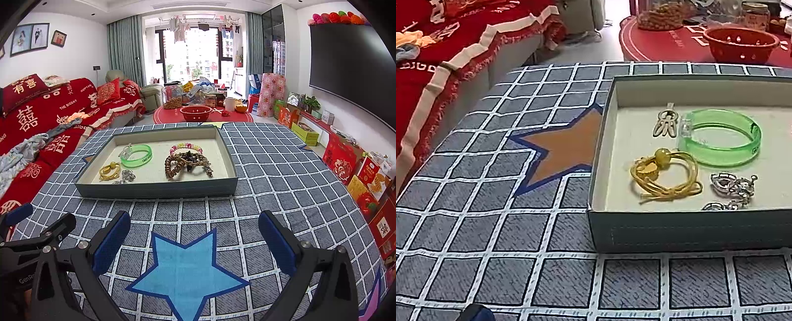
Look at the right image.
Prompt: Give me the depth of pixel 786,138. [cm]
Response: 29.9 cm

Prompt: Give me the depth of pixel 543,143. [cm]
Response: 34.4 cm

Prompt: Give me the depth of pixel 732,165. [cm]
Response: 27.0 cm

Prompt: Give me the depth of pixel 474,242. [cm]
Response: 24.5 cm

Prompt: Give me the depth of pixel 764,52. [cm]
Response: 71.8 cm

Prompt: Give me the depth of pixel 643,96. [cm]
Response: 37.3 cm

